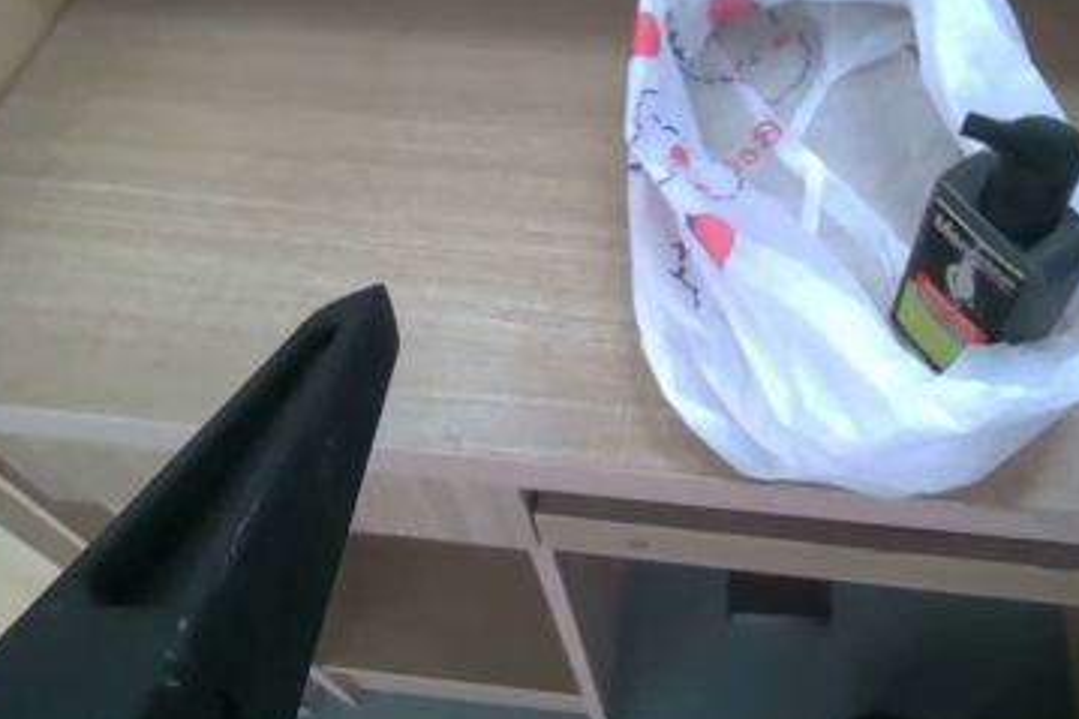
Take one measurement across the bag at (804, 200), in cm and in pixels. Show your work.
Actual span ≈ 21.1 cm
Opposite edges: (636, 285), (1042, 82)
Span in pixels = √((1042 − 636)² + (285 − 82)²) = 454 px
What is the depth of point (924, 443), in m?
0.352
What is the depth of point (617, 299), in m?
0.471
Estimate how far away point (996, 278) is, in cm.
38.2
